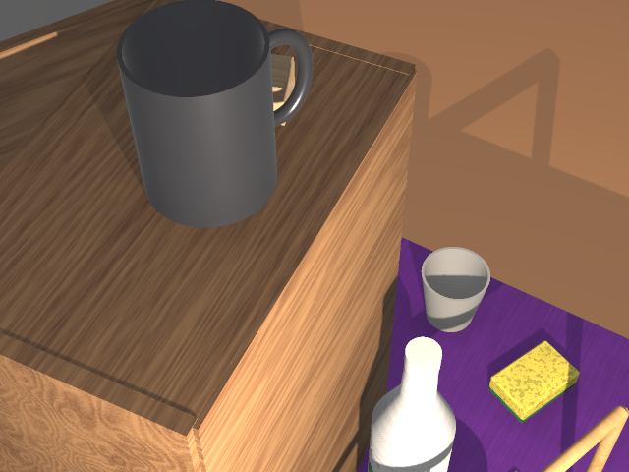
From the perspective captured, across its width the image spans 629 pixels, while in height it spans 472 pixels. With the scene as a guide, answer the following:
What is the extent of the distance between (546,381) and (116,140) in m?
0.620

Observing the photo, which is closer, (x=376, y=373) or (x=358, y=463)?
(x=376, y=373)

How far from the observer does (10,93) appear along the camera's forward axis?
74.7cm

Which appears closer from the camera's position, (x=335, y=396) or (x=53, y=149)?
(x=53, y=149)

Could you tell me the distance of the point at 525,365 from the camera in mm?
1091

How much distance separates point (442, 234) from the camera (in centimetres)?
203.6

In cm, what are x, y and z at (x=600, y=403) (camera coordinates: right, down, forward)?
(32.3, 18.9, 108.9)

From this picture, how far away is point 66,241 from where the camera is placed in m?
0.600

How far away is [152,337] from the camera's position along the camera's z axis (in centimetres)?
55.4

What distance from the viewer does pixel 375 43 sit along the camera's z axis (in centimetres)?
244.2

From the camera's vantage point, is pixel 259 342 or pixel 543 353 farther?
pixel 543 353

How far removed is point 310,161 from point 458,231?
1.433 meters

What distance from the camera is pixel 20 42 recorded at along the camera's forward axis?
72.5 centimetres

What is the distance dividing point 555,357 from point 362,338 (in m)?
0.357

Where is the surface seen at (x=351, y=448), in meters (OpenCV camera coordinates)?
(0.037, 0.212, 0.961)

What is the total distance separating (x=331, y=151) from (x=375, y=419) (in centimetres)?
30.9

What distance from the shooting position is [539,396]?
1065 millimetres
